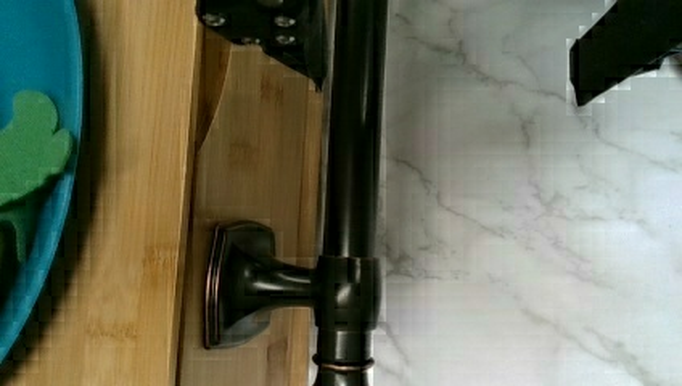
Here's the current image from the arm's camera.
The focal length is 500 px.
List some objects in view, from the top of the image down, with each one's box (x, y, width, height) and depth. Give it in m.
1. blue plate: [0, 0, 84, 363], 0.187 m
2. wooden board: [0, 0, 199, 386], 0.175 m
3. black metal towel bar: [198, 0, 190, 386], 0.192 m
4. wooden board: [179, 47, 143, 339], 0.226 m
5. green toy: [0, 92, 72, 169], 0.167 m

